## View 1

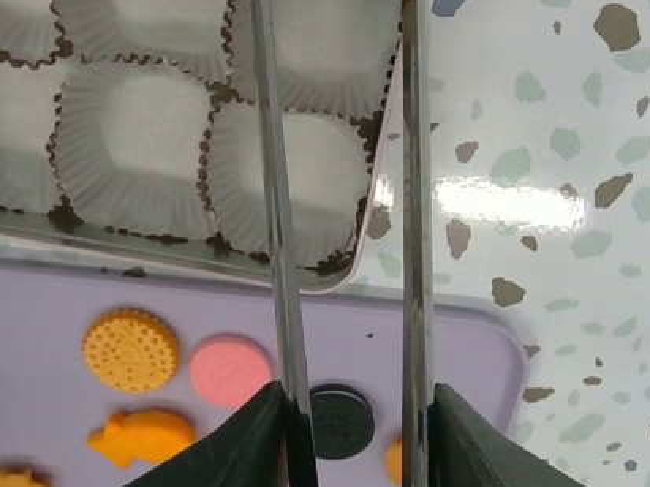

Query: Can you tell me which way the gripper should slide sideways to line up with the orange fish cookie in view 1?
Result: left
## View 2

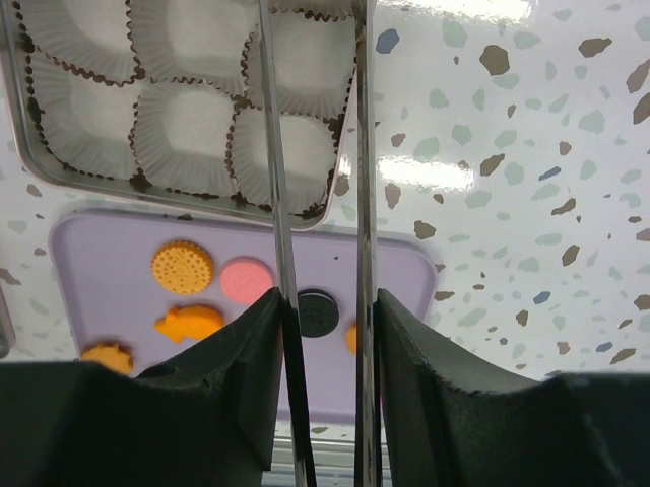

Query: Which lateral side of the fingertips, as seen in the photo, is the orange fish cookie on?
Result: left
